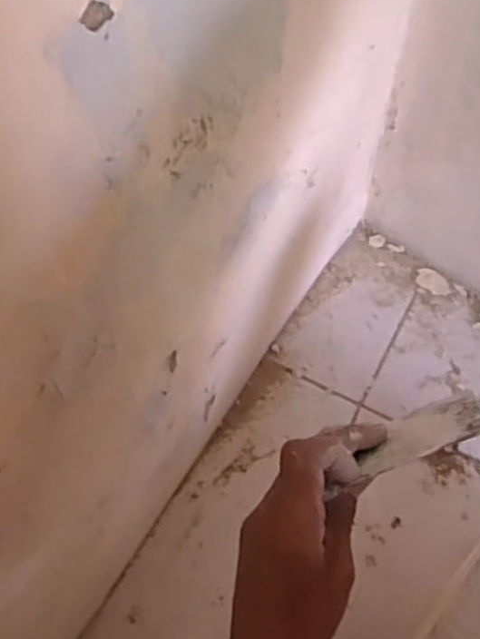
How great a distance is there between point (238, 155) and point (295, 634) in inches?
11.14

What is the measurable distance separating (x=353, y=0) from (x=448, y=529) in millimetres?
561

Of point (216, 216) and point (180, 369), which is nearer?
point (216, 216)

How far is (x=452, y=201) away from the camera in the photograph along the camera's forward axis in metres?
0.785

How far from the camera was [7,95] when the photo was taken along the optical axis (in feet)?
0.792

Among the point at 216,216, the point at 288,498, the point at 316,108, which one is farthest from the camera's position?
the point at 316,108

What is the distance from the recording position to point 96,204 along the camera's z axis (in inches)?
12.73

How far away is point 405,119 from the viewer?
0.736 m

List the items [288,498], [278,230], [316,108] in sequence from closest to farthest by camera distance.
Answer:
[288,498], [316,108], [278,230]

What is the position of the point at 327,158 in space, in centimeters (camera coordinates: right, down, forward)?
(8.3, -15.2, 64.8)

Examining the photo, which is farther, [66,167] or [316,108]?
[316,108]

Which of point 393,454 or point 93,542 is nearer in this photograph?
point 393,454

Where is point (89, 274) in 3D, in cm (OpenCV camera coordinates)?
(-7.5, -2.2, 34.7)

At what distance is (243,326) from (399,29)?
31.3cm

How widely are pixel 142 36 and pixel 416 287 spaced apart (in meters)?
0.666

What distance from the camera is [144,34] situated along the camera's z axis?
29.6 centimetres

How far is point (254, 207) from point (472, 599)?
0.493 meters

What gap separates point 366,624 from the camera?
728mm

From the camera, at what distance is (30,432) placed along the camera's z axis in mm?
373

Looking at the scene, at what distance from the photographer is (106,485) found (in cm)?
55.3

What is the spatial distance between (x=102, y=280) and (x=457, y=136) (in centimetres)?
49.1

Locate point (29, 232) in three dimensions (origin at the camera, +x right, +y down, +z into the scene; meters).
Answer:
(-0.086, -0.035, 0.289)

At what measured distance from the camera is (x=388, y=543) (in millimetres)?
753
